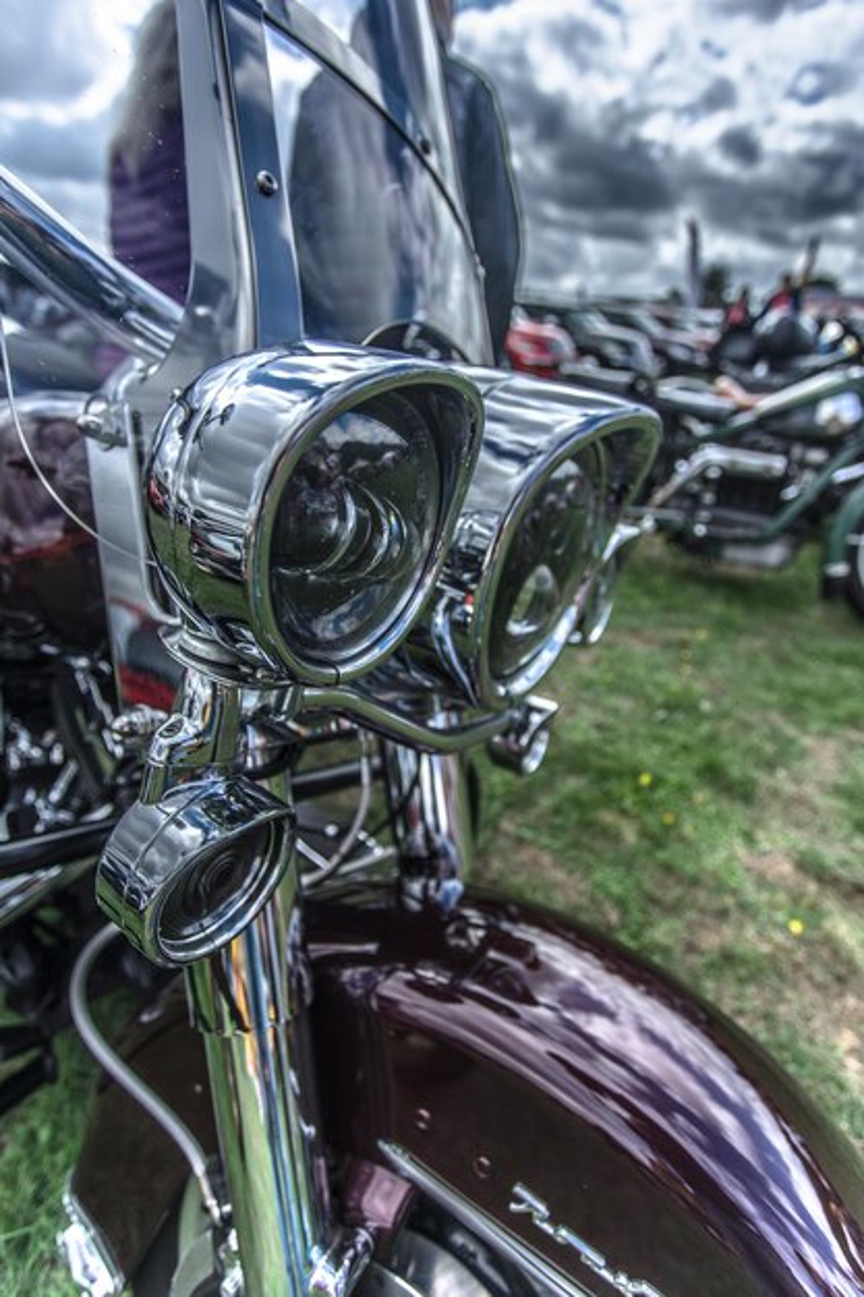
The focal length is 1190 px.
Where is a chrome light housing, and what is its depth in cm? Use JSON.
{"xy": [309, 502], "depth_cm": 57.0}
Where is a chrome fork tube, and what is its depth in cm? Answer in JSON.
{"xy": [268, 1097], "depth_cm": 75.3}
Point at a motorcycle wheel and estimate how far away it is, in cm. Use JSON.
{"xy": [398, 1277], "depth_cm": 80.1}
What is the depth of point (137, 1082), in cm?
89.8
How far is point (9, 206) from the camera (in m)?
0.662
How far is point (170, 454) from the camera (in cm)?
54.2
